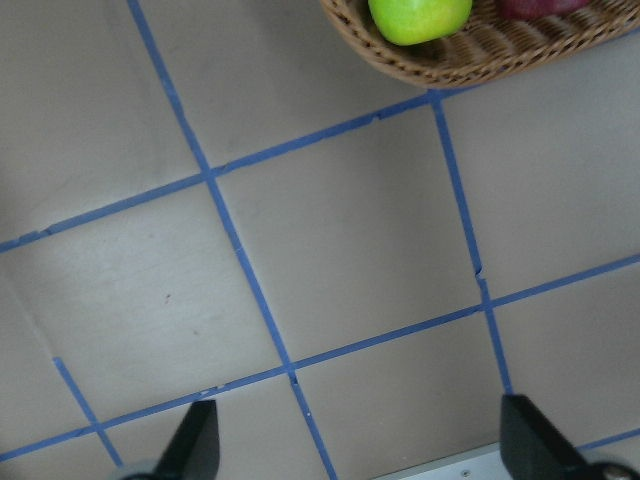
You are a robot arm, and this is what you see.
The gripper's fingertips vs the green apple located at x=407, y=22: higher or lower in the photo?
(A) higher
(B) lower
B
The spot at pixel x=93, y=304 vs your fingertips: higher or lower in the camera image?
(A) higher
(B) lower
A
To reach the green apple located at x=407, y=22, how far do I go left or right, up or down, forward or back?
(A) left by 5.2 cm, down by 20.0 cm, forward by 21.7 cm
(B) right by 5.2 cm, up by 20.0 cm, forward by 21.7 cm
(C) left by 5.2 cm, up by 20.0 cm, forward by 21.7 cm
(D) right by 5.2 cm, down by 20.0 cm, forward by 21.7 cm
B
